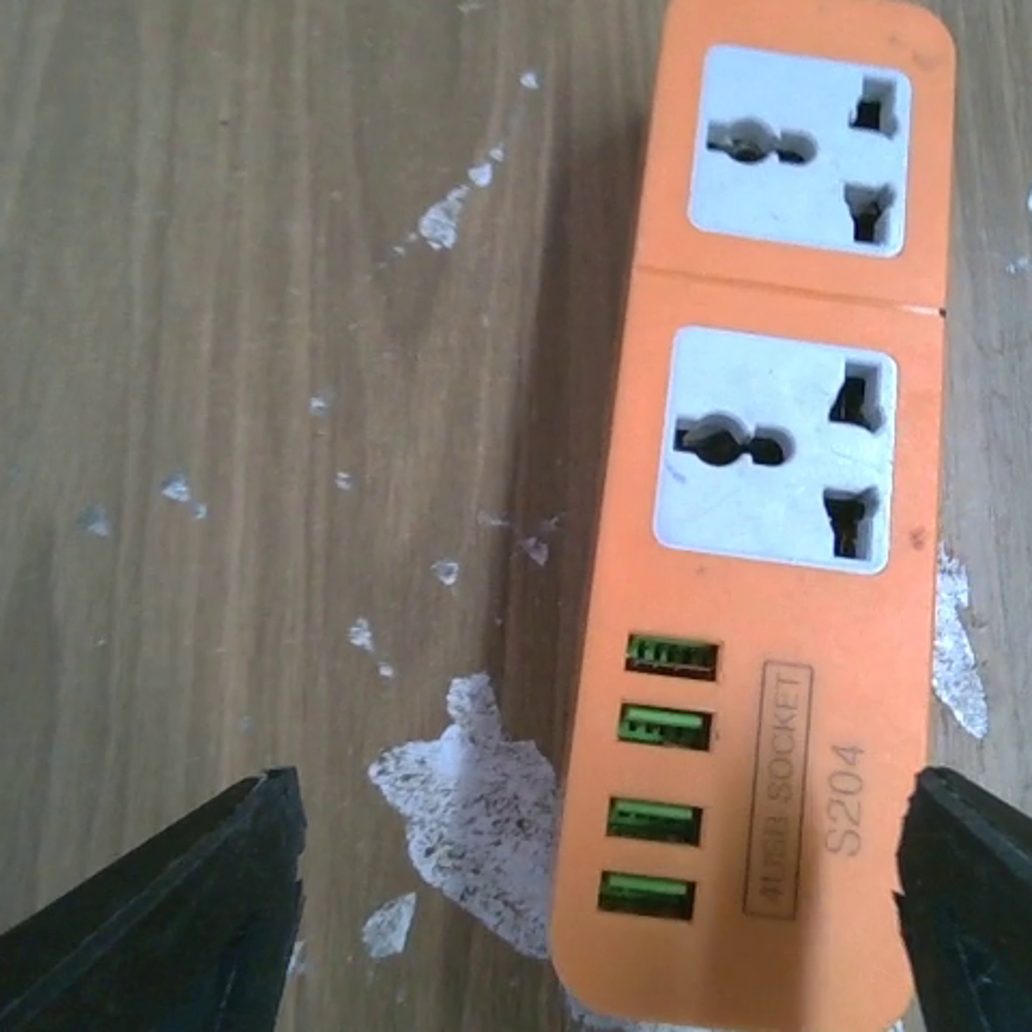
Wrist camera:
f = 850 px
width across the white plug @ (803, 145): 3 cm
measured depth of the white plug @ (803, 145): 13 cm
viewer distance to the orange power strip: 11 cm
